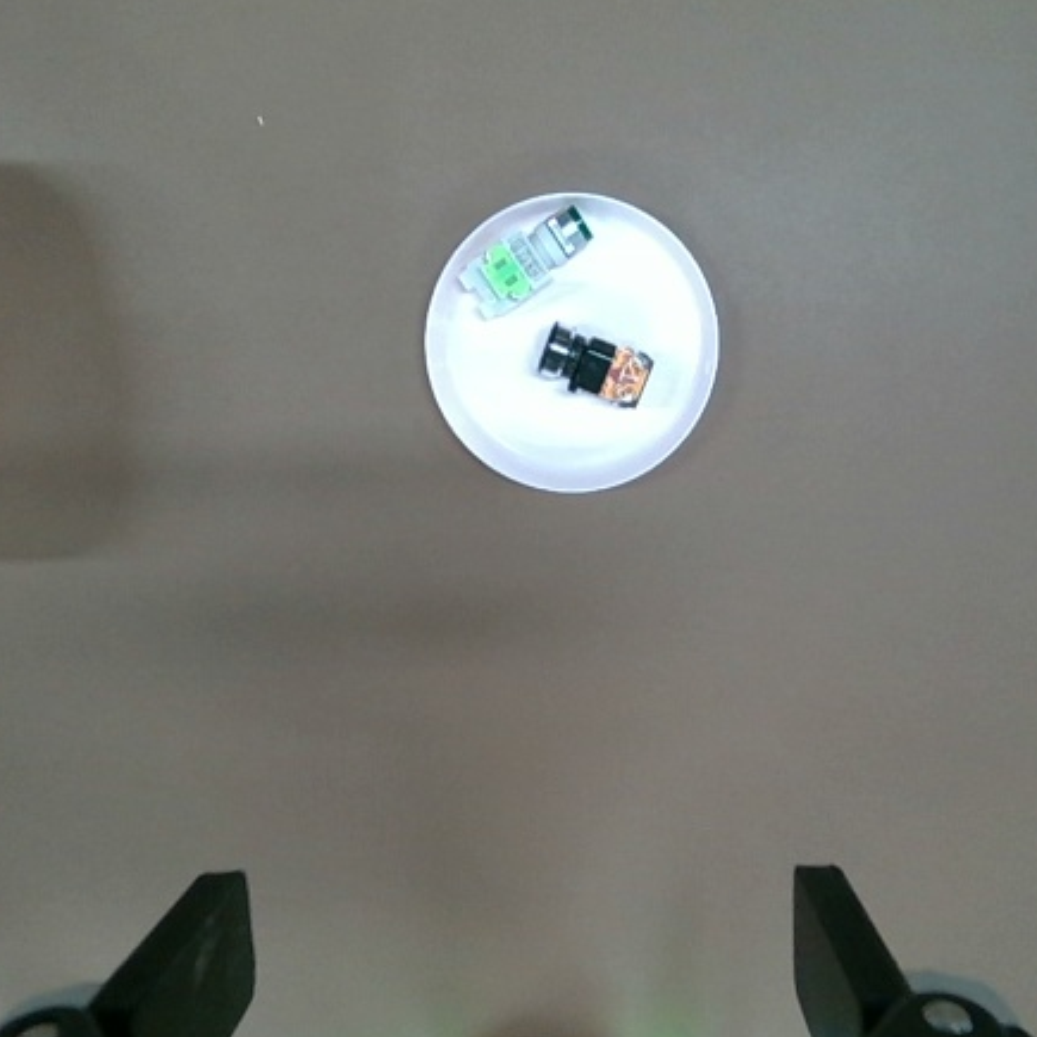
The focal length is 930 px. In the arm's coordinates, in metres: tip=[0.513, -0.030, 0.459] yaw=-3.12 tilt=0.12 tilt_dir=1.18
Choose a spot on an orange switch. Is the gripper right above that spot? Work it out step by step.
Orange switch: at (601, 363)
Going straight down, the gripper lands at: (591, 487)
Gap right in the image ≈ 0.007 m
Gap up in the image ≈ 0.079 m
Image right, in the arm's axes = (cos(yaw), sin(yaw)) = (cos(-3.12), sin(-3.12)) = (-1.000, -0.022)
Image up, in the arm's axes = (-sin(yaw), cos(yaw)) = (0.022, -1.000)
Move = gap right × image right + gap up × image up = 0.007 × (-1.000, -0.022) + 0.079 × (0.022, -1.000) = (-0.005, -0.079) m
Target = tip + move = (0.513, -0.030) + (-0.005, -0.079) = (0.508, -0.109) m
Length of the move = √((-0.005)² + (-0.079)²) = 0.079 m
Lined up (within 0.02 m)? 0.079 ≥ 0.02, so no
